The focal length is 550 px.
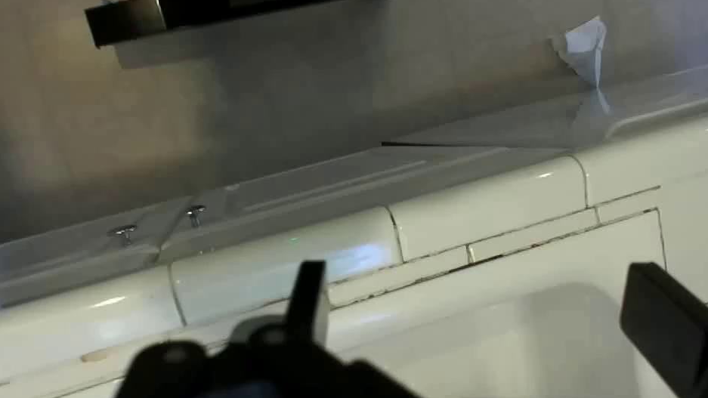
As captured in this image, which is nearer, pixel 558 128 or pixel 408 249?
pixel 408 249

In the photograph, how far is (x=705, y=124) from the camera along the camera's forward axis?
1.482 ft

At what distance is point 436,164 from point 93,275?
315 mm

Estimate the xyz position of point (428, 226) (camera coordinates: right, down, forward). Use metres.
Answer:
(0.055, 0.021, 0.408)

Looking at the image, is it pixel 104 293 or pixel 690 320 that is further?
pixel 104 293

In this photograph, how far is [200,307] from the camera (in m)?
0.381

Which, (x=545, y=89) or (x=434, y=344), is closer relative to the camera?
(x=434, y=344)

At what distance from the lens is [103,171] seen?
0.873 m

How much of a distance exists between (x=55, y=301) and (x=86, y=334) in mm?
30

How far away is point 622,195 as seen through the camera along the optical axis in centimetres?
43.8

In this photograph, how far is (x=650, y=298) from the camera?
142 mm

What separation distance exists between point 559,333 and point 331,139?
53.3 centimetres

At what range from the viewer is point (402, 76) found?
0.954m

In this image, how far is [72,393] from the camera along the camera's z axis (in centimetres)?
36.9

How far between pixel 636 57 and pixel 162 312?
1.001m

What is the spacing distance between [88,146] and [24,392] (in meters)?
0.576

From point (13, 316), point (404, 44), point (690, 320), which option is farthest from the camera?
point (404, 44)

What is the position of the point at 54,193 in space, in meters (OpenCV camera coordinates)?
(-0.455, -0.007, 0.862)

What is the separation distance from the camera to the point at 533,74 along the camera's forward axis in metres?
1.003

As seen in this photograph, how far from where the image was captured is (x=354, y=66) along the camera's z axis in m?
0.936

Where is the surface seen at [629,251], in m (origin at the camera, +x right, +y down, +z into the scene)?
(0.226, 0.043, 0.444)

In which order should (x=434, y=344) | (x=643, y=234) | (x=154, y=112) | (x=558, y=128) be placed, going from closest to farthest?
1. (x=643, y=234)
2. (x=434, y=344)
3. (x=558, y=128)
4. (x=154, y=112)

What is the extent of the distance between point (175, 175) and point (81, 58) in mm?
216
